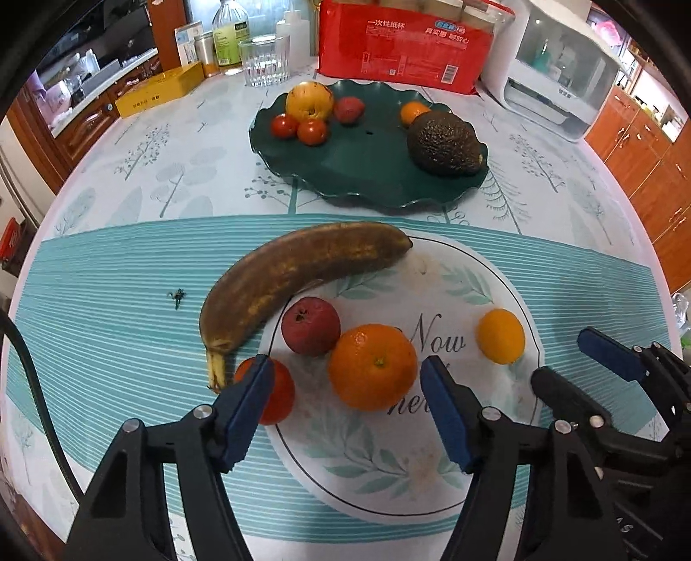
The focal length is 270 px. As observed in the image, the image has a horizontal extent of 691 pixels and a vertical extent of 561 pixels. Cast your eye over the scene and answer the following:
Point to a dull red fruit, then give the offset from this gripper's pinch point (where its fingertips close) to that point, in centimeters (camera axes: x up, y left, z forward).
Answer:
[311, 326], offset (1.7, 1.6, 0.4)

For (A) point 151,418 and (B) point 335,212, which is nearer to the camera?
(A) point 151,418

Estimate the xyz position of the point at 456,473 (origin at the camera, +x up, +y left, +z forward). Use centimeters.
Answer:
(-11.2, -7.0, 12.6)

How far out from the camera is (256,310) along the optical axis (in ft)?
0.46

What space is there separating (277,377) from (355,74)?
0.45 metres

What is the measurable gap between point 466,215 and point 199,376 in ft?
0.79

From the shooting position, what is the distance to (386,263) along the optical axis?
0.17 m

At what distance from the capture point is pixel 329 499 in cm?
11.8

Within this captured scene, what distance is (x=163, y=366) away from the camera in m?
0.14

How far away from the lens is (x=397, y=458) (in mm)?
131

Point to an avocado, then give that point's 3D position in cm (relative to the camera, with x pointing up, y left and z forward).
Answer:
(445, 143), at (12.2, -8.3, 18.1)

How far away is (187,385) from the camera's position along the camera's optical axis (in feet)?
0.46

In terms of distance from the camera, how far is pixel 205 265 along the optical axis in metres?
0.18

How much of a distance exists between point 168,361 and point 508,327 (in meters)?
0.22

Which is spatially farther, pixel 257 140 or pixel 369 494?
pixel 257 140

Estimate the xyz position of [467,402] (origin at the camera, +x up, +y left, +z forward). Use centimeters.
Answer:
(-3.7, -4.2, 7.7)

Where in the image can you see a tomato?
(277, 395)

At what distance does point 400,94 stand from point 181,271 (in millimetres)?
326

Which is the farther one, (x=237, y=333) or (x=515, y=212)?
(x=515, y=212)

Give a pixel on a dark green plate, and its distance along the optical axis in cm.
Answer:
(367, 173), 21.5 cm

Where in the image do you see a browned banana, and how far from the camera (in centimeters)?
(294,276), 14.6 centimeters

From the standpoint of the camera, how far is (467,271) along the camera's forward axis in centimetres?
18.6
